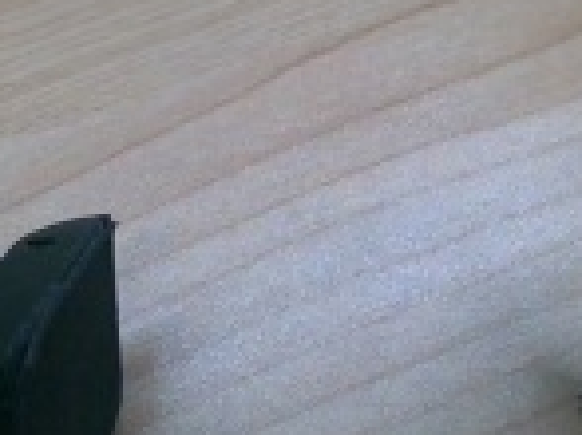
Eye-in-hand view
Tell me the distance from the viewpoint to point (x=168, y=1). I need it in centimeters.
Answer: 14.4 cm
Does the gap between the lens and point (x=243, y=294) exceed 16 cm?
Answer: no
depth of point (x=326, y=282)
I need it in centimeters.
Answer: 12.0 cm
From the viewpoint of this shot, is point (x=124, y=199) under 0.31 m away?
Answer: yes
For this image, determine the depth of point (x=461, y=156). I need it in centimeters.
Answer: 13.1 cm
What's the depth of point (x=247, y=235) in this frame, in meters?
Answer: 0.123 m
